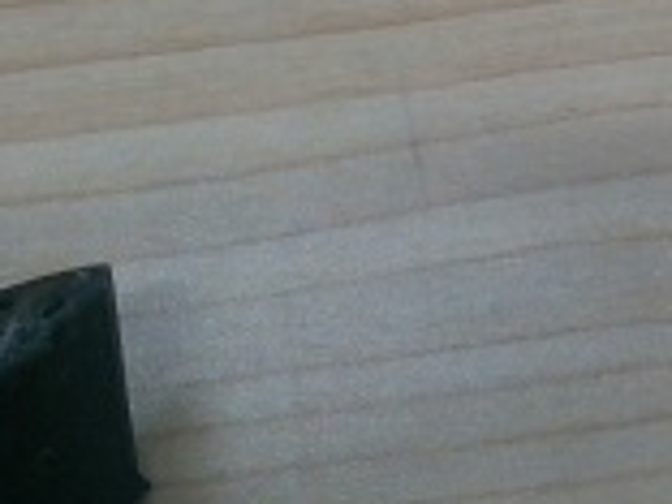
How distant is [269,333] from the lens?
4.15 inches

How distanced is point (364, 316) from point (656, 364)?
33 millimetres

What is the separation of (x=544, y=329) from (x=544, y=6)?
1.78 inches

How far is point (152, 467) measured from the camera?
0.330ft

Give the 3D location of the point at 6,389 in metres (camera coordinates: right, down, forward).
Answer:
(-0.023, 0.010, 0.073)

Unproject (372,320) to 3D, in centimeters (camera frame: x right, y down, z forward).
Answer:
(0.4, 0.8, 10.4)

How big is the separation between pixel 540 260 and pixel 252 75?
4.4 centimetres

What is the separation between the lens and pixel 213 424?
0.334 feet

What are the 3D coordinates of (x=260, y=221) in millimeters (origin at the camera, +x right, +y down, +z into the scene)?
(-8, -3, 112)

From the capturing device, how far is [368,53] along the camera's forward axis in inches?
4.74

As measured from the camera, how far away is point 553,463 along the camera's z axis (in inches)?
3.70

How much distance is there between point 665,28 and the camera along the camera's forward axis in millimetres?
116

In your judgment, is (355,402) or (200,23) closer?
(355,402)

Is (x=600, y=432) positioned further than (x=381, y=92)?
No

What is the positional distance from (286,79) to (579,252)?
0.141ft

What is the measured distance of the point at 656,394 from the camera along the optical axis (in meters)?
0.10

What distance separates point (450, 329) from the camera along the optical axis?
0.10 metres

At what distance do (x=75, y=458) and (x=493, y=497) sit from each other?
1.57 inches

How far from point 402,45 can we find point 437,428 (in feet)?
0.17

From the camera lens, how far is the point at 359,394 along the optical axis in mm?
101
